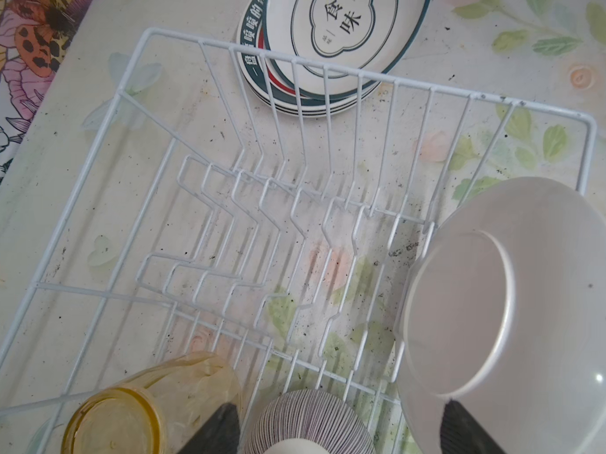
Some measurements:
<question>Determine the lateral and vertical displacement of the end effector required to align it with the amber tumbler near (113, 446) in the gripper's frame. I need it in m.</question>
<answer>left: 0.135; down: 0.089</answer>
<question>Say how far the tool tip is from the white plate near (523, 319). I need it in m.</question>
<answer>0.100</answer>
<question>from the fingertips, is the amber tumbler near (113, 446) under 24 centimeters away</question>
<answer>Yes.</answer>
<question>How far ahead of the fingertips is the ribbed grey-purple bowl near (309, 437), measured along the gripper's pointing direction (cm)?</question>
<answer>7.0</answer>
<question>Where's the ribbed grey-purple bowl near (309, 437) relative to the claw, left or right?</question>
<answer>left</answer>
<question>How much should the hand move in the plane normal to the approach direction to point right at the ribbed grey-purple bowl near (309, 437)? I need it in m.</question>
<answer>left: 0.021; down: 0.114</answer>
